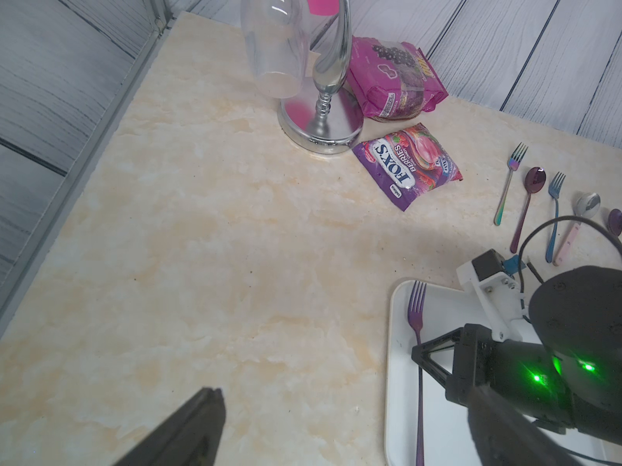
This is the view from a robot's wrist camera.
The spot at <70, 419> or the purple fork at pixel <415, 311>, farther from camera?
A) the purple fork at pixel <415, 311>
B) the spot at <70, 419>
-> A)
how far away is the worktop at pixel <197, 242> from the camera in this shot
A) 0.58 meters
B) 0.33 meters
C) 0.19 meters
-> B)
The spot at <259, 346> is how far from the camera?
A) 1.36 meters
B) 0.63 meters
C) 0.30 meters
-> C)
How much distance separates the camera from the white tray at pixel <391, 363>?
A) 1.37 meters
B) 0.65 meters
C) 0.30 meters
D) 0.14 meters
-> C)
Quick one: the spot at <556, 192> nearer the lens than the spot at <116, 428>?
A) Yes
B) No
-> B)
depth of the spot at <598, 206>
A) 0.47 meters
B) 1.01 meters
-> A)
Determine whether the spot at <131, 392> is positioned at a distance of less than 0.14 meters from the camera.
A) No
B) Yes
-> A)
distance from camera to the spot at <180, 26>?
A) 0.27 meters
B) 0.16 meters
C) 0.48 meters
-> C)
